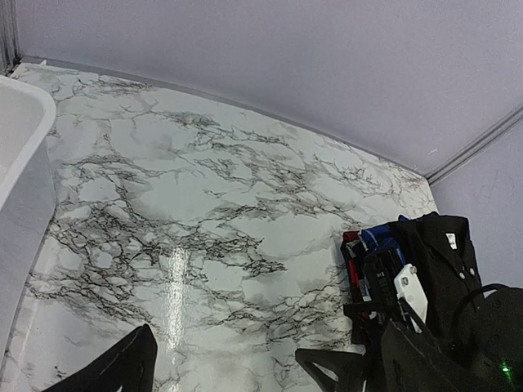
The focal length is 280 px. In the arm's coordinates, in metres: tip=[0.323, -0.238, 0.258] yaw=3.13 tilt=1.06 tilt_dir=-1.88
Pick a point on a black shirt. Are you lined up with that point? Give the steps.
Black shirt: at (445, 253)
Where the gripper would land if lowered straight down: (174, 346)
Offset right in the picture ≈ 0.336 m
Offset up in the picture ≈ 0.109 m
Picture right, in the arm's axes = (cos(yaw), sin(yaw)) = (cos(3.13), sin(3.13)) = (-1.000, 0.012)
Picture up, in the arm's axes = (-sin(yaw), cos(yaw)) = (-0.012, -1.000)
Move = offset right × picture right + offset up × picture up = 0.336 × (-1.000, 0.012) + 0.109 × (-0.012, -1.000) = (-0.337, -0.105) m
Target = tip + move = (0.323, -0.238) + (-0.337, -0.105) = (-0.014, -0.343) m
Distance to move = √((-0.337)² + (-0.105)²) = 0.353 m
Lined up (within 0.02 m)? 0.353 ≥ 0.02, so no
